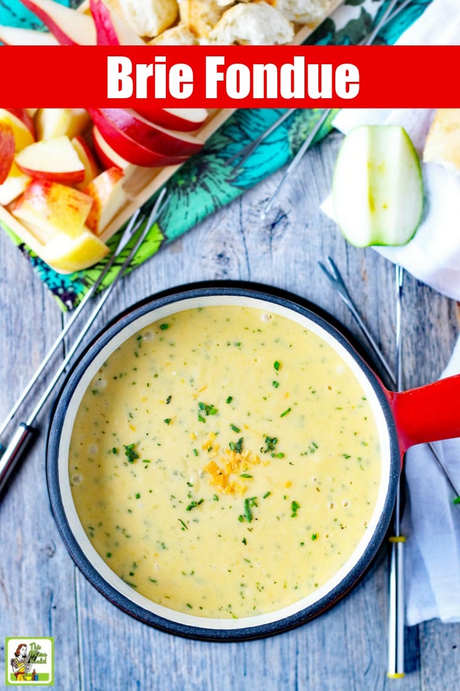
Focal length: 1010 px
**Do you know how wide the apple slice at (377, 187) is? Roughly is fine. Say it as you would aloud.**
five centimetres

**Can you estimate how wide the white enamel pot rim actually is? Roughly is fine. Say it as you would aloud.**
nineteen centimetres

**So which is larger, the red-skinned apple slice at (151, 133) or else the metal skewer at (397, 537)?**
the metal skewer

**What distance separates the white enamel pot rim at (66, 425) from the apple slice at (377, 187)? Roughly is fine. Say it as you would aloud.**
twenty-three centimetres

